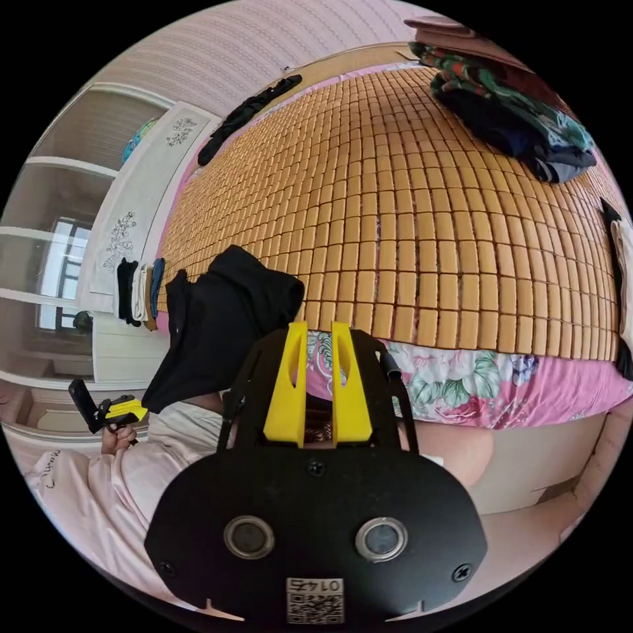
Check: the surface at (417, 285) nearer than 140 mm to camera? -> nope
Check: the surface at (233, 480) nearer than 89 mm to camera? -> yep
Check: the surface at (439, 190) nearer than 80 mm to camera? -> nope
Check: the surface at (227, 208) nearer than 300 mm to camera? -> nope
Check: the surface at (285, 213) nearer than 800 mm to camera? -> yep
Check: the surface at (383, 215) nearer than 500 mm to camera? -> yep
